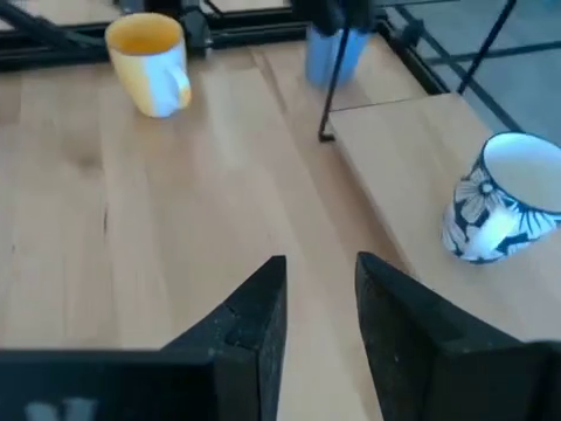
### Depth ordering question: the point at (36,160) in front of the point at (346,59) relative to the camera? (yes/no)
Yes

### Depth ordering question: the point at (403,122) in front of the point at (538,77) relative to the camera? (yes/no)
Yes

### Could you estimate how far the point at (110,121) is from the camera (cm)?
The photo places the point at (110,121) at a depth of 49.1 cm.

